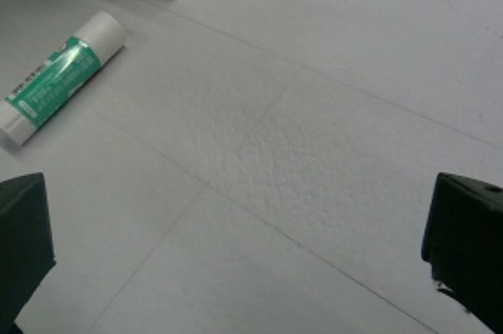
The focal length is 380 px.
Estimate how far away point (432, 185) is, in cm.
17.6
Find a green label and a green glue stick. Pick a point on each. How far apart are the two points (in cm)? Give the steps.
Green label: pixel (60, 77), depth ~ 22.3 cm
Green glue stick: pixel (26, 108), depth ~ 21.5 cm
Gap in the image plane ~ 2.5 cm
Depth gap = 22.3 - 21.5 = 0.8 cm
Straight-line distance = sqrt(gap in the image plane**2 + depth gap**2) = sqrt(2.5**2 + 0.8**2) = 2.6 cm
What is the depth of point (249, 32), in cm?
24.3
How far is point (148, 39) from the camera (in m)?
0.257
